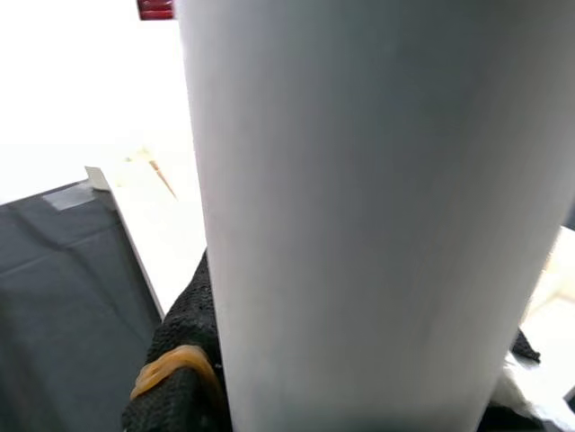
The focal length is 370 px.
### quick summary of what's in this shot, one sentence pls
A smooth grey object fills the middle of the view, with black knit fabric and a tan band beside it, a dark sheet at left and a blown-out white background.

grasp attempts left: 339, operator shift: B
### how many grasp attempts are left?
339 attempts

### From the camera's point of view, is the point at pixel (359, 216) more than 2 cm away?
yes

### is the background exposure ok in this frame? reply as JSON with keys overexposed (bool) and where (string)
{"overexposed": true, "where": "upper left"}

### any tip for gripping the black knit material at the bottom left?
Pinch gently, avoid snagging the knit

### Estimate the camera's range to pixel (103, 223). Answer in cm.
about 36.4 cm

